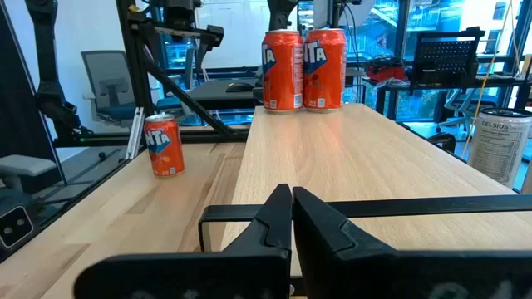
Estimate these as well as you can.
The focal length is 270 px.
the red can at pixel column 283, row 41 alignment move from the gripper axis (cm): 0.8 to the right; 6.6 up
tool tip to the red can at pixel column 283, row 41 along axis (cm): 32.2
